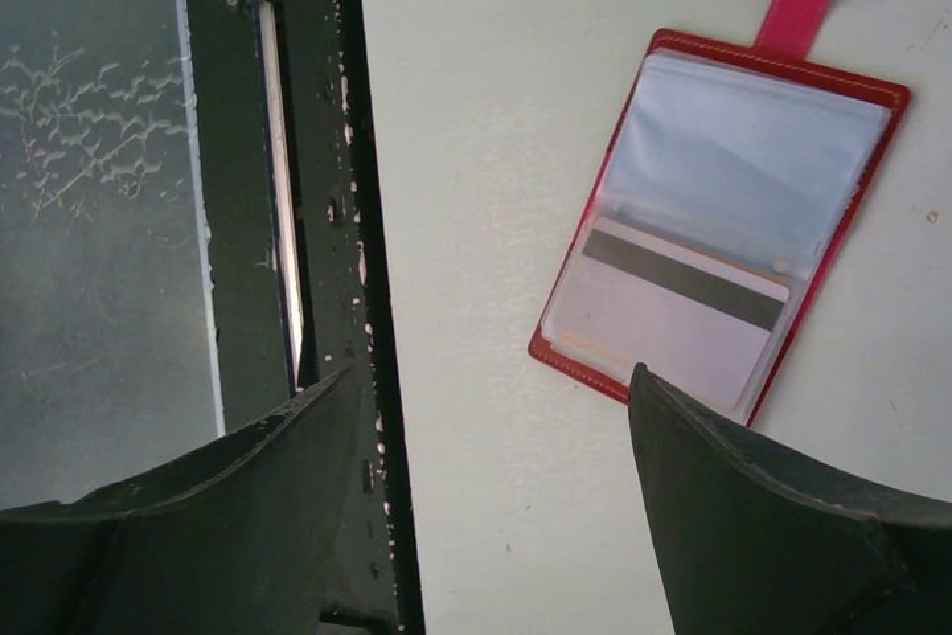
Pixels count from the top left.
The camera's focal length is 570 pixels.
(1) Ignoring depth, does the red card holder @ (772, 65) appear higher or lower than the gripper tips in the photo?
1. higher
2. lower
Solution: 1
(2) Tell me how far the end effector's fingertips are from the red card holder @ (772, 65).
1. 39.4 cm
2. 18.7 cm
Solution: 2
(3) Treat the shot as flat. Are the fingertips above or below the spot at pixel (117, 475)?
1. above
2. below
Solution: 1
